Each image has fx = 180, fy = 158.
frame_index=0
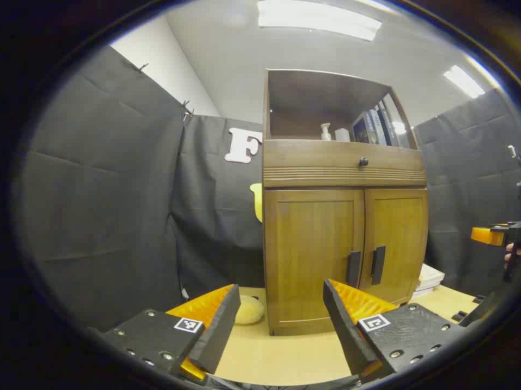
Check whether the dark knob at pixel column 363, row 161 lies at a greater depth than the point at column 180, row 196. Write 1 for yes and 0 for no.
0

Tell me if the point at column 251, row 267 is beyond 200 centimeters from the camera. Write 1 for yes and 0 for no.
0

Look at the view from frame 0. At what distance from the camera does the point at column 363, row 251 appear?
Its depth is about 42.2 centimeters.

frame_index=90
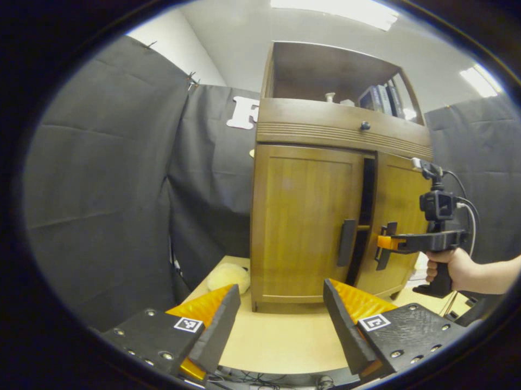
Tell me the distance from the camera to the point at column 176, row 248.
It's 85.2 centimeters away.

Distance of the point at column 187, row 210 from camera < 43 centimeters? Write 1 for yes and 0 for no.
0

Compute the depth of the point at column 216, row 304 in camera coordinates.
It's about 9.7 centimeters away.

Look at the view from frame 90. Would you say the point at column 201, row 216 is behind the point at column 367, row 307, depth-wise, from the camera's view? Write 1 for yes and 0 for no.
1

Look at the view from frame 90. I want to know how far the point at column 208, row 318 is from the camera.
Depth: 7.8 centimeters.

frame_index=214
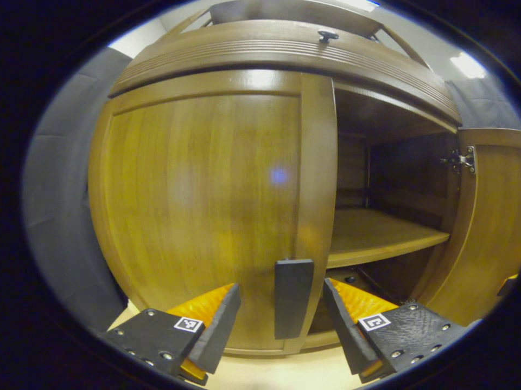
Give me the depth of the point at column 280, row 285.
Around 11.0 centimeters.

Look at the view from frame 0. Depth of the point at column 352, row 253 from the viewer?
About 40.8 centimeters from the camera.

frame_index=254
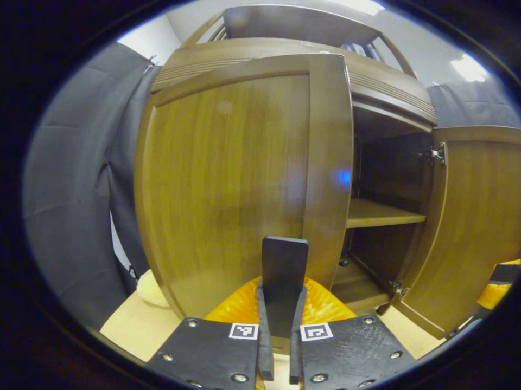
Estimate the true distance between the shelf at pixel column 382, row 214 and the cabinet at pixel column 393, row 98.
I'd say 23.7 centimeters.

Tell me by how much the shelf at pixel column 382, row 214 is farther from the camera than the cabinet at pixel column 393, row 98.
The gap is 8.9 centimeters.

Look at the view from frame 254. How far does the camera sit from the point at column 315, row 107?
Its depth is about 13.6 centimeters.

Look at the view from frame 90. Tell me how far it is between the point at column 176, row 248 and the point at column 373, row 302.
Close to 98.4 centimeters.

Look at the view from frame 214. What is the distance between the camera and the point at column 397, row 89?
The depth is 10.7 centimeters.

